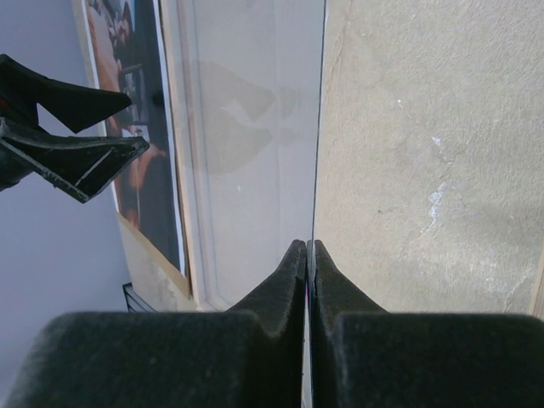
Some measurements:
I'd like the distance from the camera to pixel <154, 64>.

411 mm

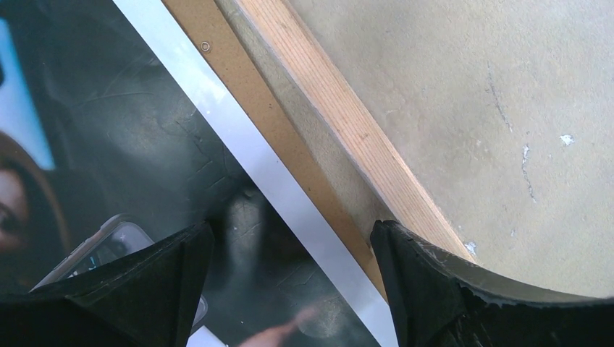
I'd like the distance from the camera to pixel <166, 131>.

143 mm

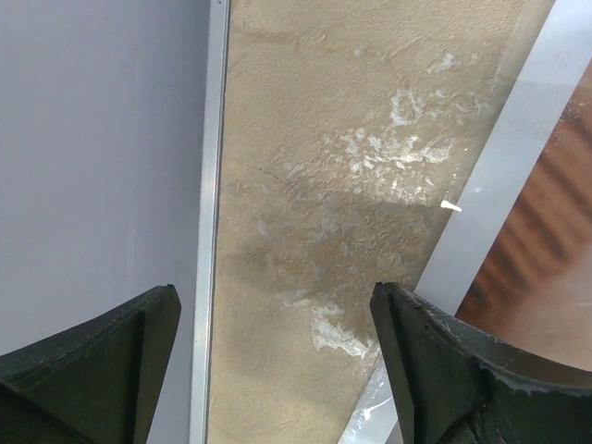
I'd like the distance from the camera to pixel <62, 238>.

160 mm

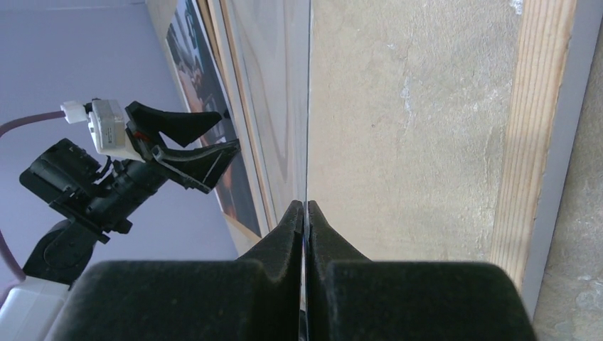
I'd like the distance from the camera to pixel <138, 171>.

379 mm

